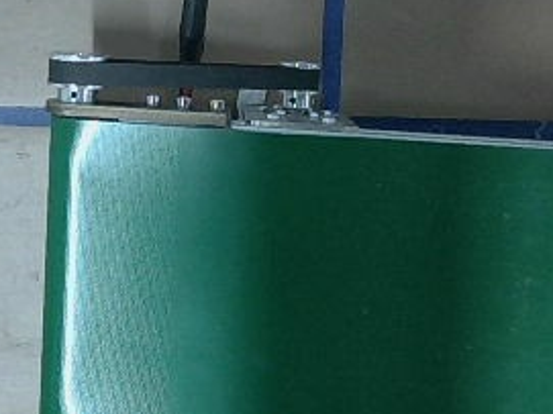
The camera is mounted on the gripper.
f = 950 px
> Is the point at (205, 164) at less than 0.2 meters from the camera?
No.
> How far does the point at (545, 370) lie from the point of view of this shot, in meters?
0.438 meters.
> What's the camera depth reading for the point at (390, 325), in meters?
0.430 meters.
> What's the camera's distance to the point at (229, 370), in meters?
0.430 meters.
